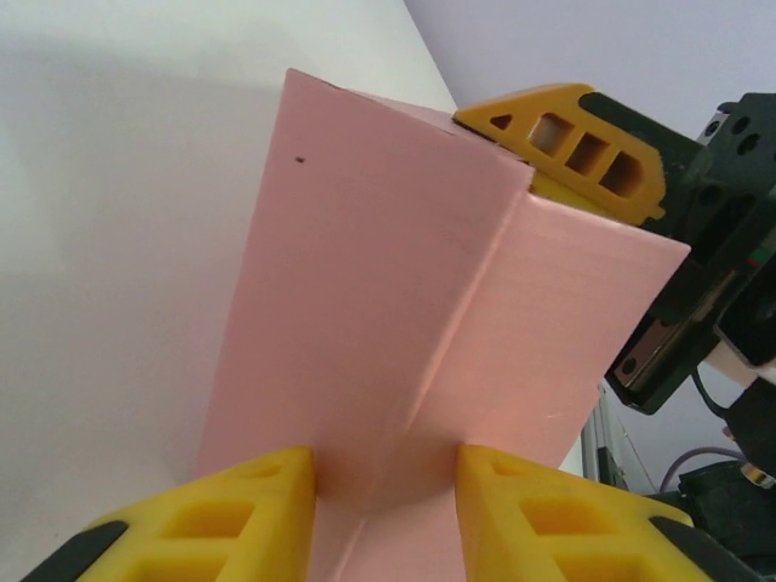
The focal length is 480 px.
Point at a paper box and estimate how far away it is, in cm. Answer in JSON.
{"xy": [427, 308], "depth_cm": 7.4}
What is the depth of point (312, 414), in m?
0.09
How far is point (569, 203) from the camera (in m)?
0.12
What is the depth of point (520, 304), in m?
0.08
